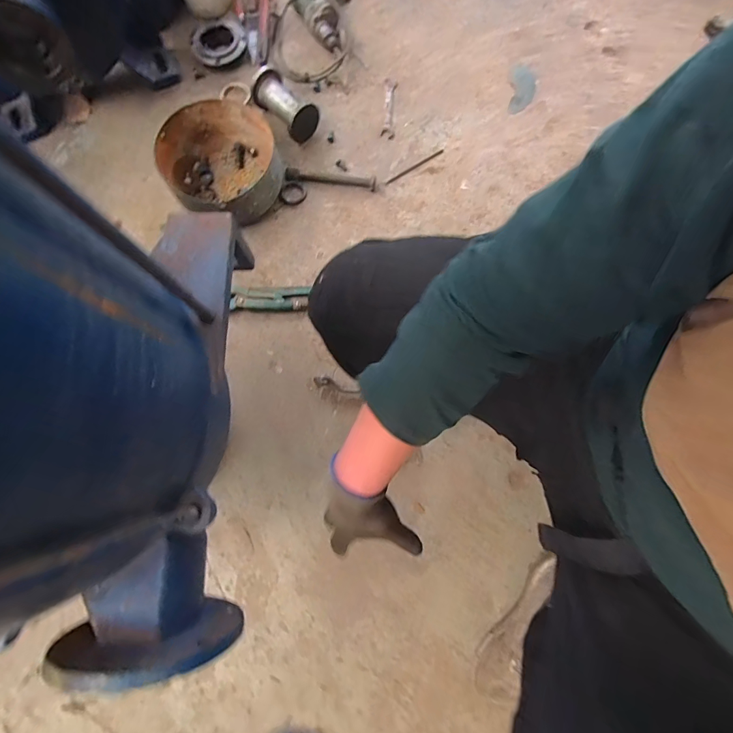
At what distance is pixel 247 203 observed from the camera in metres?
0.826

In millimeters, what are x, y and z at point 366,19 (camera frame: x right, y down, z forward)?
(1, -905, 999)

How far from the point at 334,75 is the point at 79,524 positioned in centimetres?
111.3

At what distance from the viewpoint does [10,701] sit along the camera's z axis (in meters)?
0.724

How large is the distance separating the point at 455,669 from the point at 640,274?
0.806m

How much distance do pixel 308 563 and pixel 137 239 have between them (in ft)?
2.659

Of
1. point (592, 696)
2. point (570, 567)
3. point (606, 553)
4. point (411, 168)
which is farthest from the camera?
point (411, 168)

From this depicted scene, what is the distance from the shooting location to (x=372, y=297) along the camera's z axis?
0.419 meters

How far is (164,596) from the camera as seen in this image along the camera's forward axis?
0.405 m

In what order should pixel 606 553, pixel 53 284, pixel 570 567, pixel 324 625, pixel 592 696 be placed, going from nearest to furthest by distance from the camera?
pixel 53 284, pixel 592 696, pixel 606 553, pixel 570 567, pixel 324 625

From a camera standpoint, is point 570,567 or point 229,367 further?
point 229,367

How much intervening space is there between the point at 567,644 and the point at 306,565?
0.532 metres

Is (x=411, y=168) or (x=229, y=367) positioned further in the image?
(x=411, y=168)

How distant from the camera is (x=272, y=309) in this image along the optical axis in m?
0.853

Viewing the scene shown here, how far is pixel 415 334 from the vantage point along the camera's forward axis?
1.124 feet

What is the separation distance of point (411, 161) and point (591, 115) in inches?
18.42

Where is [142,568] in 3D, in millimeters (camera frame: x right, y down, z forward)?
(-240, 216, 410)

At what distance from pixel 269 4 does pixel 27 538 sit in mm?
1305

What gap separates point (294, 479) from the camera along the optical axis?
79.4 cm

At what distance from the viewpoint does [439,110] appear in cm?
96.2

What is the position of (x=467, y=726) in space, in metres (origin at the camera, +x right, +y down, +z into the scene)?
(0.187, 0.667, 0.709)

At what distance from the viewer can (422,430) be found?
0.372 meters
